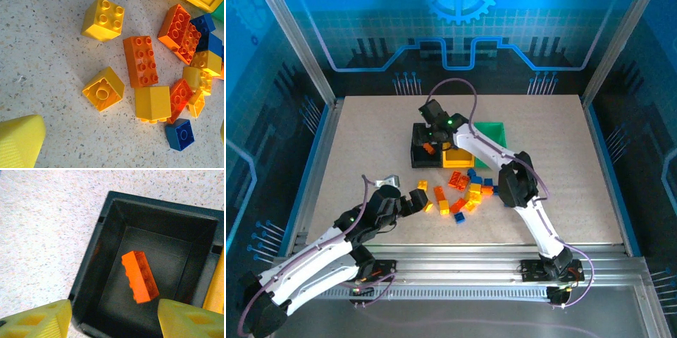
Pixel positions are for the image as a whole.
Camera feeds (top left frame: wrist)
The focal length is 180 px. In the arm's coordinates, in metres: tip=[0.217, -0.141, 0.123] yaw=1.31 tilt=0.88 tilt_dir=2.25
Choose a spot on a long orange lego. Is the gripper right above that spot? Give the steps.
Long orange lego: at (141, 61)
Going straight down, the gripper lands at: (69, 109)
Offset right in the image: about 0.079 m
Offset up in the image: about 0.057 m
Image right, in the arm's axes = (cos(yaw), sin(yaw)) = (cos(1.31), sin(1.31)) = (0.258, 0.966)
Image up, in the arm's axes = (-sin(yaw), cos(yaw)) = (-0.966, 0.258)
Move = offset right * image right + offset up * image up = 0.079 * (0.258, 0.966) + 0.057 * (-0.966, 0.258) = (-0.035, 0.091) m
Target = tip + move = (0.217, -0.141) + (-0.035, 0.091) = (0.182, -0.050) m
Length of the move = sqrt((-0.035)^2 + 0.091^2) = 0.097 m
Lined up (within 0.02 m)? 0.097 >= 0.02, so no
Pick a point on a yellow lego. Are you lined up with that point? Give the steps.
Yellow lego: at (153, 103)
Going straight down, the gripper lands at: (69, 109)
Offset right in the image: about 0.085 m
Offset up in the image: about 0.006 m
Image right, in the arm's axes = (cos(yaw), sin(yaw)) = (cos(1.31), sin(1.31)) = (0.258, 0.966)
Image up, in the arm's axes = (-sin(yaw), cos(yaw)) = (-0.966, 0.258)
Move = offset right * image right + offset up * image up = 0.085 * (0.258, 0.966) + 0.006 * (-0.966, 0.258) = (0.016, 0.084) m
Target = tip + move = (0.217, -0.141) + (0.016, 0.084) = (0.233, -0.057) m
Length of the move = sqrt(0.016^2 + 0.084^2) = 0.086 m
Lined up (within 0.02 m)? 0.086 >= 0.02, so no
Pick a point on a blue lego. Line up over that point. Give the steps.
Blue lego: at (180, 134)
Going straight down, the gripper lands at: (69, 109)
Offset right in the image: about 0.143 m
Offset up in the image: about -0.035 m
Image right, in the arm's axes = (cos(yaw), sin(yaw)) = (cos(1.31), sin(1.31)) = (0.258, 0.966)
Image up, in the arm's axes = (-sin(yaw), cos(yaw)) = (-0.966, 0.258)
Move = offset right * image right + offset up * image up = 0.143 * (0.258, 0.966) + (-0.035) * (-0.966, 0.258) = (0.071, 0.129) m
Target = tip + move = (0.217, -0.141) + (0.071, 0.129) = (0.288, -0.012) m
Length of the move = sqrt(0.071^2 + 0.129^2) = 0.147 m
Lined up before moving (within 0.02 m)? 0.147 >= 0.02, so no
